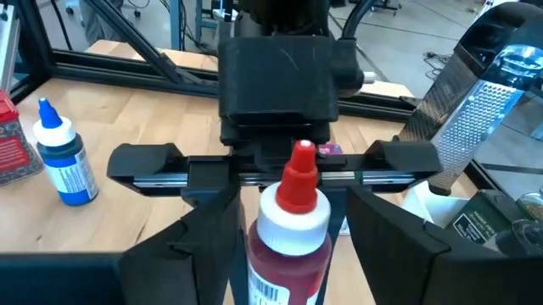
The spot at column 398, row 97 and the spot at column 450, row 18: which is further from the camera?
A) the spot at column 450, row 18
B) the spot at column 398, row 97
A
What's the distance to the spot at column 103, row 85 from the camera position?
A) 47.6 centimetres
B) 84.3 centimetres
A
Estimate how far from the lens the spot at column 423, row 88 is.
A) 302.6 centimetres
B) 538.5 centimetres
A
What depth would a depth sensor at the camera report for the spot at column 450, row 161?
A) 37.9 centimetres
B) 19.9 centimetres
A
